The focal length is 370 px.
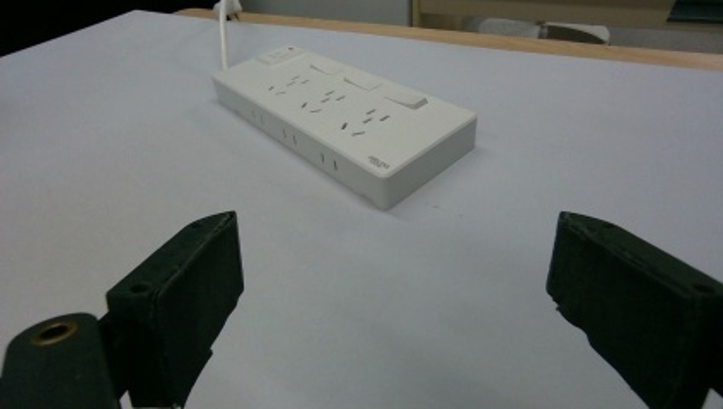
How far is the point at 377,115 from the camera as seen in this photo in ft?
0.792

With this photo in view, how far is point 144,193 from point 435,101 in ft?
0.667

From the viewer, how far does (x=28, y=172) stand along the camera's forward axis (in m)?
0.275

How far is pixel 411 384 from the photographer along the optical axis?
14.1cm

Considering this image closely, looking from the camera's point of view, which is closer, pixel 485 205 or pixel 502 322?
pixel 502 322

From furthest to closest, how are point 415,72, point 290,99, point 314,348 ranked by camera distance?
point 415,72 > point 290,99 > point 314,348

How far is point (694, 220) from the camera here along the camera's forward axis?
186 millimetres

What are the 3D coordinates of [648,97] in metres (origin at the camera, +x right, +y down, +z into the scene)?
(0.216, -0.080, 0.274)

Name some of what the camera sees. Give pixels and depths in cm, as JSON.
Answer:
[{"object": "white power strip", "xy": [341, 115], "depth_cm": 24.6}]

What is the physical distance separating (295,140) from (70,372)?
21.4 cm

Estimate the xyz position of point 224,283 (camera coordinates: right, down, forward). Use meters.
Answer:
(-0.032, 0.018, 0.086)

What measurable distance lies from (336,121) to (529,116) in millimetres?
142

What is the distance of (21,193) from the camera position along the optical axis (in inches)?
10.08

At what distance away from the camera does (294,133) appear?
0.818ft

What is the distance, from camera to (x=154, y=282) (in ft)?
0.211

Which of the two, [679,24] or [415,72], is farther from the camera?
[679,24]

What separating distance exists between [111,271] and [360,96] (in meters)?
0.187

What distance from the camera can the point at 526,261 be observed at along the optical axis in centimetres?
17.7
